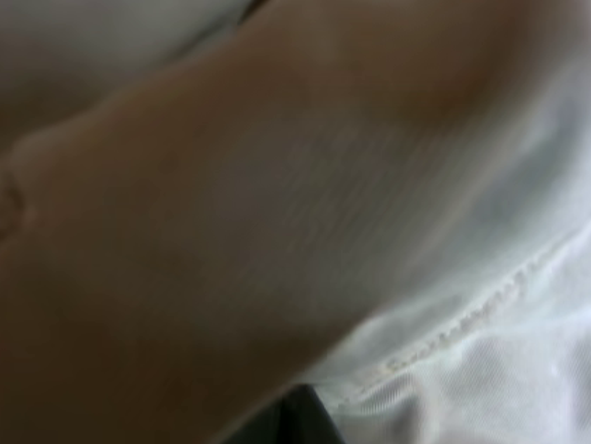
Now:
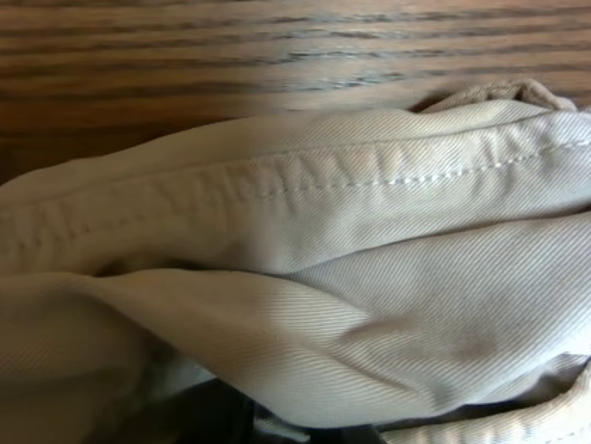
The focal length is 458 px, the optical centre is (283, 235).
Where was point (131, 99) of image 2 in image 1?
out of view
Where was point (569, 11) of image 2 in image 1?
out of view
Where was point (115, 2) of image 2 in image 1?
out of view
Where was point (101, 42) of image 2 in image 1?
out of view
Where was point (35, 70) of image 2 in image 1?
out of view
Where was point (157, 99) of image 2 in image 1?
out of view
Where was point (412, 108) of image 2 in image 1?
out of view
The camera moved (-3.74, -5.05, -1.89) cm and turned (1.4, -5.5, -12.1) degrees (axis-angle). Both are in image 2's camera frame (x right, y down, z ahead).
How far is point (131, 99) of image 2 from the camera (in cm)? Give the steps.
Match in image 1: out of view, so can't triangulate
Estimated depth ≈ 8.9 cm
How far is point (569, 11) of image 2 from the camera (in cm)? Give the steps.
Match in image 1: out of view, so can't triangulate
Estimated depth ≈ 9.4 cm
